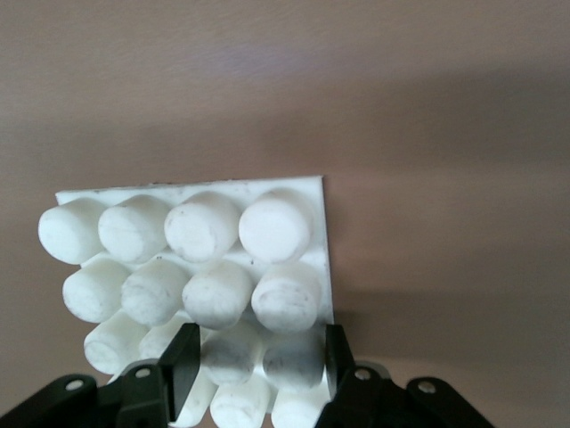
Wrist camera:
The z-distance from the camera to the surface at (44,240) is 15.0 centimetres.
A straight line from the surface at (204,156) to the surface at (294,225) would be 5.0 centimetres long.
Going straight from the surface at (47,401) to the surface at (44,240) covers 7.6 centimetres.
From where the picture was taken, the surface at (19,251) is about 18.5 centimetres away.
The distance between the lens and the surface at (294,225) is 12.3 centimetres.
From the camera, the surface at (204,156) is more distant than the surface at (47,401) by 4.4 centimetres.
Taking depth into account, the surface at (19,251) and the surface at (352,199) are 18.0 centimetres apart.
